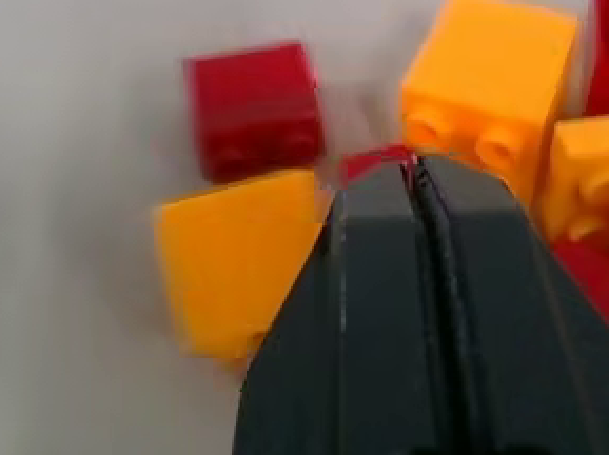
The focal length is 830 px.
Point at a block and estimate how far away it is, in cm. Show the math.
Position in the image: (487, 81)
Endpoints: (412, 65), (559, 113)
Size in the image = √((559 - 412)² + (113 - 65)²) = 155 px
Real size ≈ 3.3 cm
Depth = focal length × real size / size in the image = 830 × 3.3 / 155 = 17.7 cm
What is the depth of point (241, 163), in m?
0.190
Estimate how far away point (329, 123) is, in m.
0.209
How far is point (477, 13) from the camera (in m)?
0.191
